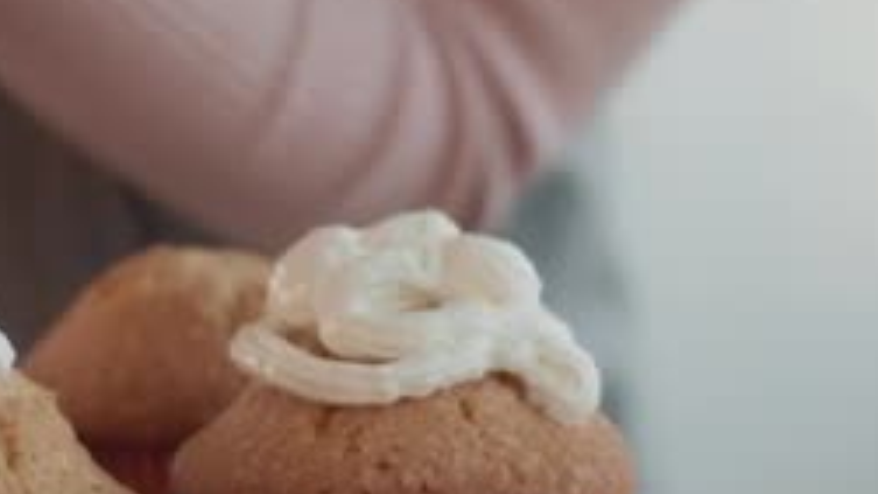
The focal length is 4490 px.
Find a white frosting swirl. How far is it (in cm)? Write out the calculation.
Pixel: (414, 320)
Endpoints: (267, 303), (585, 352)
Size in pixels = sqrt((585 - 267)**2 + (352 - 303)**2) = 322 px
Actual size ~ 5.1 cm
Distance from the camera = focal length * actual size / size in pixels = 4490 * 5.1 / 322 = 71.1 cm
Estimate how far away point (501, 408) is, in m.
0.708
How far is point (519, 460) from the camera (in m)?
0.701
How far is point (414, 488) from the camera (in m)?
0.695
